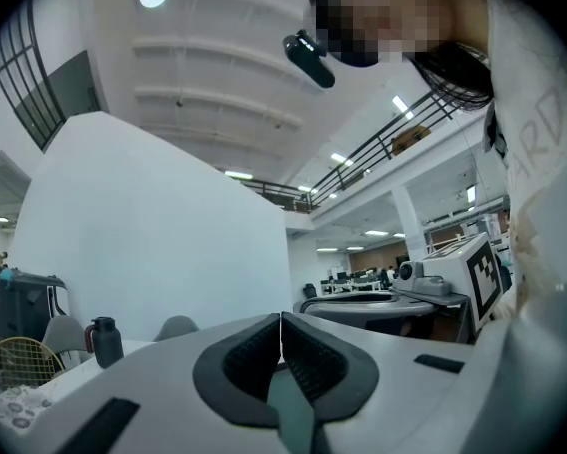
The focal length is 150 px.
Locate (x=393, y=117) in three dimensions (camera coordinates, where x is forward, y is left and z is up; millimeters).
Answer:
(3279, -3113, 3142)

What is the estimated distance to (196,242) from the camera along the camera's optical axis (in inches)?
54.60

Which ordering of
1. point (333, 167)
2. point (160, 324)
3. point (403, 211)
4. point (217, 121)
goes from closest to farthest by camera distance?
point (160, 324) → point (403, 211) → point (217, 121) → point (333, 167)

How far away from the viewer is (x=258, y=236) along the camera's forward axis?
1.77 meters

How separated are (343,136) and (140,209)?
5193 mm

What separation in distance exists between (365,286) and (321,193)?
4454mm

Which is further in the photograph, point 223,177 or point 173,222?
point 223,177

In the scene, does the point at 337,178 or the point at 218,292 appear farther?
the point at 337,178

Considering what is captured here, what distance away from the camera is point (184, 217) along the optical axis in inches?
54.89

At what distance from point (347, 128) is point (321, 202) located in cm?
238.4

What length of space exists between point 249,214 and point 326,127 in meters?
3.97

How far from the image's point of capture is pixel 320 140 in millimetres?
4467

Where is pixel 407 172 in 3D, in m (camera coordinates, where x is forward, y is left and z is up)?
(2.112, -2.090, 0.951)

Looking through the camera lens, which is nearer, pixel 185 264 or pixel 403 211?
pixel 185 264

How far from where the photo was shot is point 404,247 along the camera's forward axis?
5766mm

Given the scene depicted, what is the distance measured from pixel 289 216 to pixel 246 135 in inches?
116.14

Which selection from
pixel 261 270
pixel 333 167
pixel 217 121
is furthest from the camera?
pixel 333 167

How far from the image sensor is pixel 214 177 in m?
1.73

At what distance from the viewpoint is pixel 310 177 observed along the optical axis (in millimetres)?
5765

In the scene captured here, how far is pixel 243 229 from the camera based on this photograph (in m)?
1.70

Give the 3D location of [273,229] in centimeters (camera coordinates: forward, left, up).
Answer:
(191.8, 12.6, -3.1)

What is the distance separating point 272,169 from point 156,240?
16.647 feet

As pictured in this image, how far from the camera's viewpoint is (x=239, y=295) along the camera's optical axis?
1444 mm
